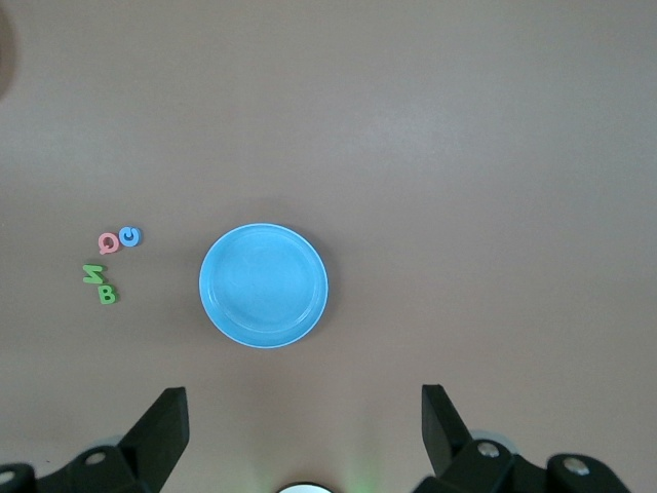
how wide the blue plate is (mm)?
I'd estimate 197 millimetres.
